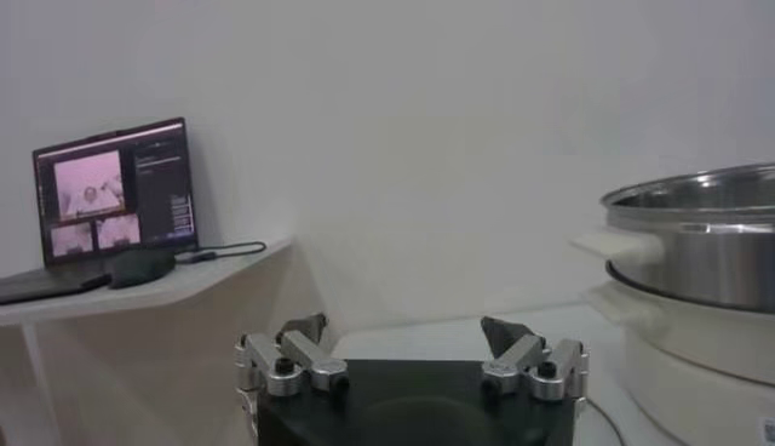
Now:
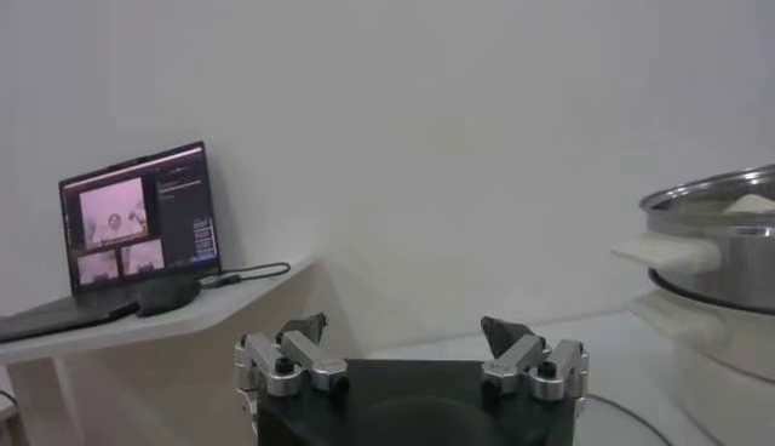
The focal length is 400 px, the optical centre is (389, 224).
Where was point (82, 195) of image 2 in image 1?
[57, 166]
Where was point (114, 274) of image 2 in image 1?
[88, 247]
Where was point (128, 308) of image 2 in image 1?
[101, 280]
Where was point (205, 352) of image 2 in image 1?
[179, 328]
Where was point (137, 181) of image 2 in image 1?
[115, 154]
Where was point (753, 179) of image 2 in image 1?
[705, 182]
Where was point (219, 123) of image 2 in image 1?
[201, 99]
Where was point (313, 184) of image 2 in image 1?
[293, 166]
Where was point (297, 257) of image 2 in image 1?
[273, 237]
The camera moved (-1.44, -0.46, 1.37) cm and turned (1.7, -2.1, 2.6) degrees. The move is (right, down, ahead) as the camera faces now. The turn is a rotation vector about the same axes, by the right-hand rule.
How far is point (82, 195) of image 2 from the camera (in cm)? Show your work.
Same point in image 1: (57, 166)
Lens distortion: small
Corrected for the turn = (57, 166) rotated by (-1.7, 2.1, -2.6) degrees = (80, 194)
Disparity in x = 80 - 82 = -2 px, too small to triangulate
Estimated depth ~ 82.8 cm
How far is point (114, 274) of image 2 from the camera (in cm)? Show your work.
Same point in image 1: (88, 247)
Lens distortion: small
Corrected for the turn = (88, 247) rotated by (-1.7, 2.1, -2.6) degrees = (111, 271)
Disparity in x = 111 - 114 = -3 px, too small to triangulate
Estimated depth ~ 80.2 cm
